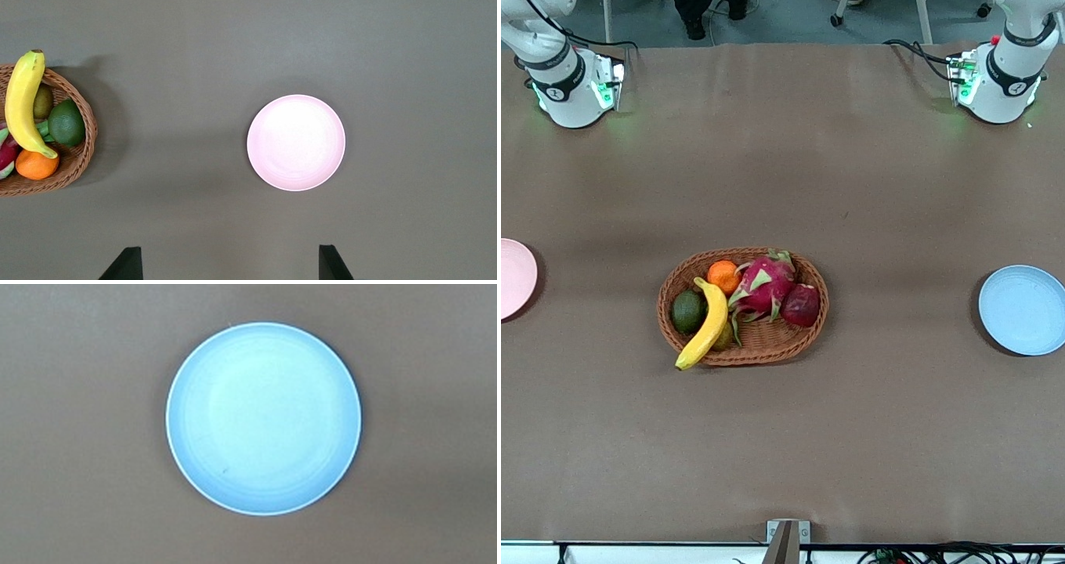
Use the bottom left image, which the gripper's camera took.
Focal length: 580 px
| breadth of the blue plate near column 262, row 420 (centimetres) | 20 |
